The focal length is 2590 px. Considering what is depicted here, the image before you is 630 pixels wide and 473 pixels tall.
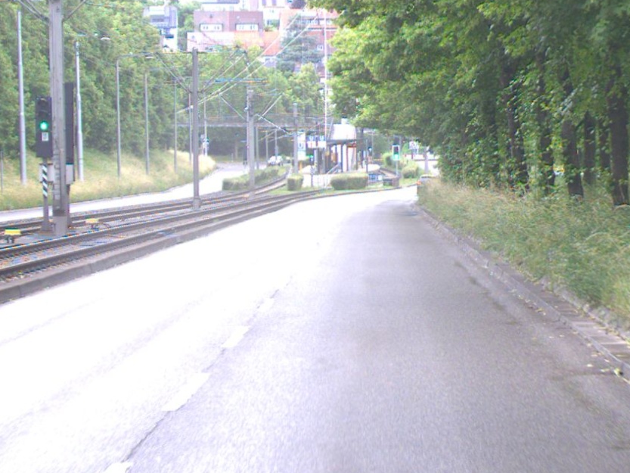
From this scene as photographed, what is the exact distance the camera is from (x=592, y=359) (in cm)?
2113

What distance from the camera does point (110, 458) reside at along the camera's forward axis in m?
13.7

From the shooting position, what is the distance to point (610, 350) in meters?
21.8

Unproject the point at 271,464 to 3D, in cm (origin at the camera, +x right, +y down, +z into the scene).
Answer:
(-22, 115, 1328)

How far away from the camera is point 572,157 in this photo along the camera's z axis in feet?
170

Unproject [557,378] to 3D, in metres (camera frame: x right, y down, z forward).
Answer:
(1.80, 1.04, 19.19)

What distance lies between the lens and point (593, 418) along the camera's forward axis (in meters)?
16.1

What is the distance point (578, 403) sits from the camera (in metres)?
17.0

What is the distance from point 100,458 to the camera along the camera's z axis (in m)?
13.7

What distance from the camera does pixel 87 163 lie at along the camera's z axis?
65387 mm

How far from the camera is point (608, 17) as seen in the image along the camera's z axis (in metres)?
29.6
